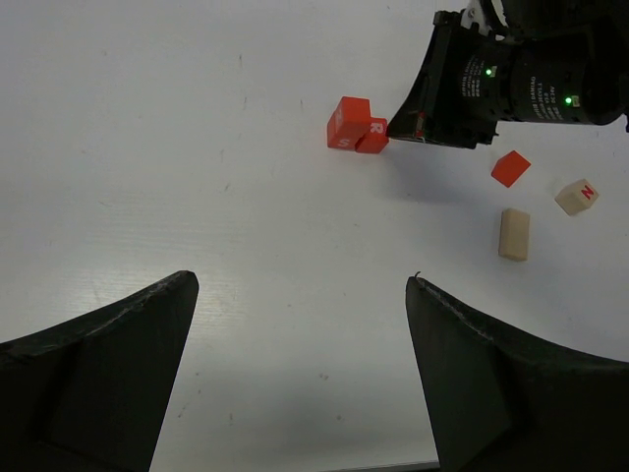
In a Cartesian frame with y pointing up over the image, would subtracting the y of the plain tan block seen at 516,221 from the y of the red block seen at 350,122 give a negative or positive number?
A: negative
B: positive

B: positive

If a horizontal line swept up the image from its bottom edge, which would it touch first, the plain tan block seen at 516,221 or the red block seen at 350,122?
A: the plain tan block
B: the red block

A: the plain tan block

After rotating the frame by 180°, which direction from the plain tan block seen at 516,221, right or left, would you look to find the red block seen at 350,122?
A: right
B: left

A: right

In a left-right flipped copy of this picture, which side would the plain tan block seen at 516,221 be on relative to the red block seen at 350,122, right or left?
A: right
B: left

B: left

Which way should I slide the crop box to centre the cube seen at 512,166, right or left?
A: right
B: left

A: right

